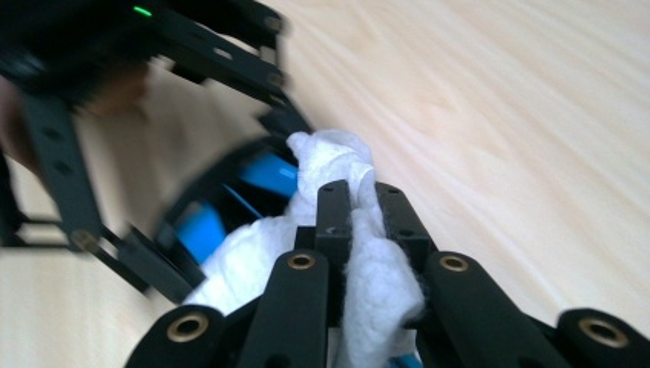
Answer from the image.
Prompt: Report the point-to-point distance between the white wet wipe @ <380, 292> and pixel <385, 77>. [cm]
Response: 16.6

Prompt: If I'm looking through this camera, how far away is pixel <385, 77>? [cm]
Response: 20.3

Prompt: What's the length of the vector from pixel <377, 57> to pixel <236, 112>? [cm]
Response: 9.6

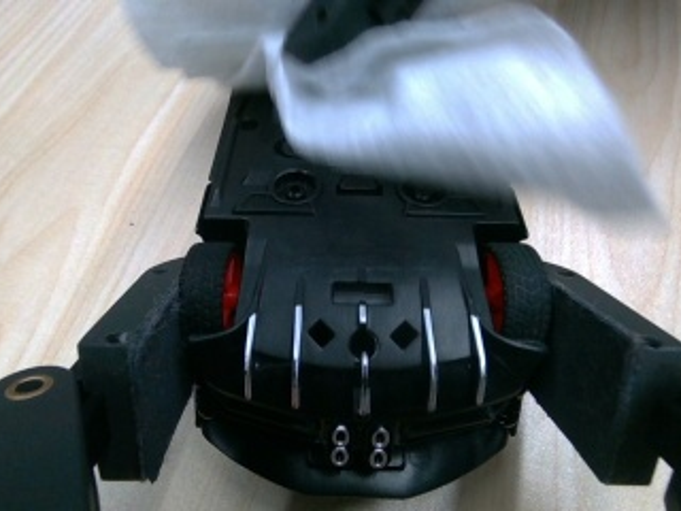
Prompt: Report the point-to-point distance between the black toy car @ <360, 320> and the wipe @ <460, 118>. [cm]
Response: 3.8

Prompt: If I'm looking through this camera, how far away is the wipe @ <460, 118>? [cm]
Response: 7.8

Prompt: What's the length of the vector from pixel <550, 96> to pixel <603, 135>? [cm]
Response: 1.5

